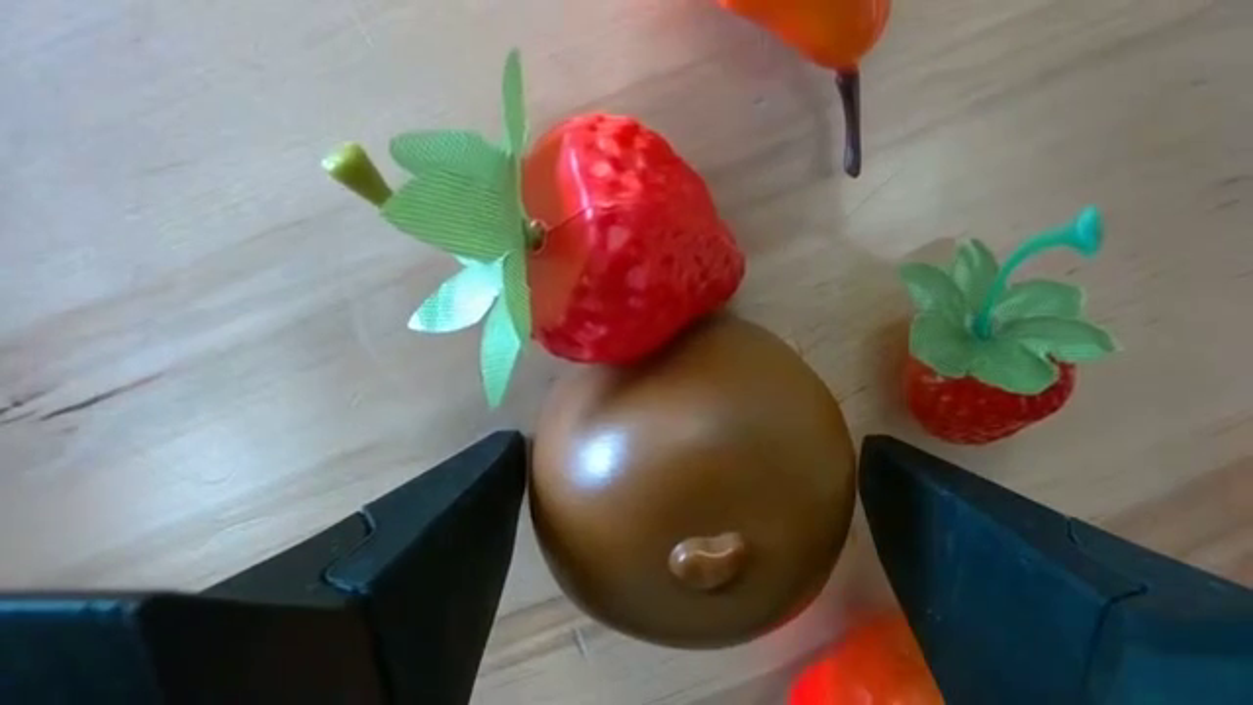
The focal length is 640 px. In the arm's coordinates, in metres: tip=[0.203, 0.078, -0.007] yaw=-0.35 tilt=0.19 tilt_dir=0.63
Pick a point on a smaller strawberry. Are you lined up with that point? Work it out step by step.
Smaller strawberry: at (1003, 335)
Spot straight below the gripper: (688, 468)
Error right in the image ≈ 0.041 m
Error up in the image ≈ 0.026 m
Image right, in the arm's axes = (cos(yaw), sin(yaw)) = (cos(-0.35), sin(-0.35)) = (0.939, -0.343)
Image up, in the arm's axes = (-sin(yaw), cos(yaw)) = (0.343, 0.939)
Move = error right × image right + error up × image up = 0.041 × (0.939, -0.343) + 0.026 × (0.343, 0.939) = (0.047, 0.010) m
Goal = tip + move = (0.203, 0.078) + (0.047, 0.010) = (0.250, 0.088) m
Length of the move = √(0.047² + 0.010²) = 0.048 m
Lined up (within 0.02 m)? 0.048 ≥ 0.02, so no
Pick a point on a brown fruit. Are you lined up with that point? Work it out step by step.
Brown fruit: at (694, 461)
Spot straight below the gripper: (688, 468)
Error right in the image ≈ -0.004 m
Error up in the image ≈ 0.010 m
Image right, in the arm's axes = (cos(yaw), sin(yaw)) = (cos(-0.35), sin(-0.35)) = (0.939, -0.343)
Image up, in the arm's axes = (-sin(yaw), cos(yaw)) = (0.343, 0.939)
Move = error right × image right + error up × image up = -0.004 × (0.939, -0.343) + 0.010 × (0.343, 0.939) = (0.000, 0.011) m
Goal = tip + move = (0.203, 0.078) + (0.000, 0.011) = (0.203, 0.089) m
Length of the move = √(0.000² + 0.011²) = 0.011 m
Lined up (within 0.02 m)? 0.011 < 0.02, so yes
